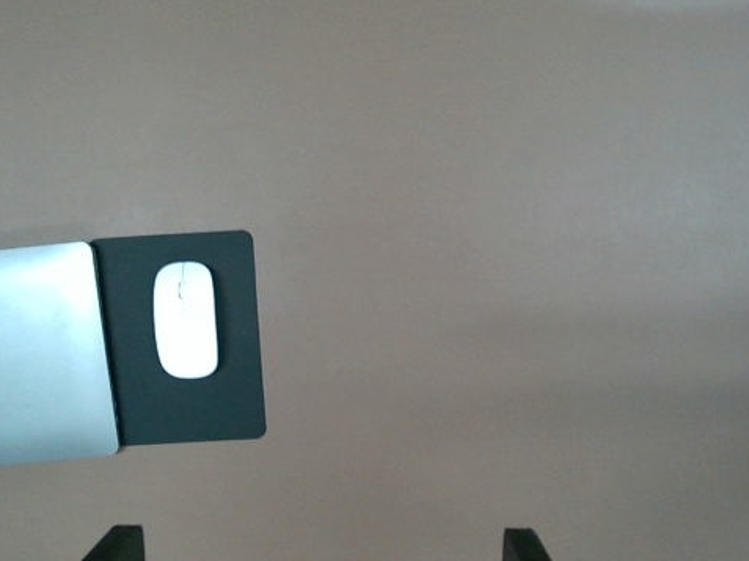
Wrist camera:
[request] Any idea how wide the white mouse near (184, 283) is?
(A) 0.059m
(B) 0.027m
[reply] A
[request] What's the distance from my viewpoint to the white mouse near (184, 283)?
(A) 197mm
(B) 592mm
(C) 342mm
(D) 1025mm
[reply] B
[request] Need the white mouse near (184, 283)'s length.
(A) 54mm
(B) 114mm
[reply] B
